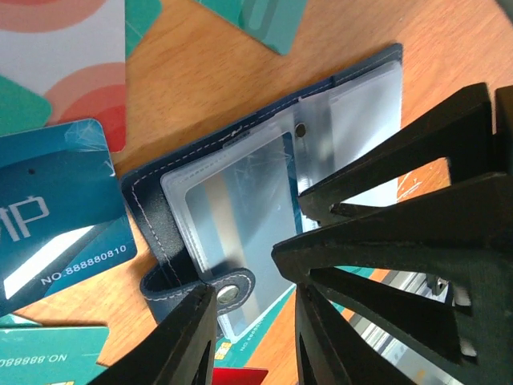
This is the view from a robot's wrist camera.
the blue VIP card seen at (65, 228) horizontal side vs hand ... left
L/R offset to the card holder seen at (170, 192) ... left: 29 millimetres
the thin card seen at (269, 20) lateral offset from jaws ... right: 4 millimetres
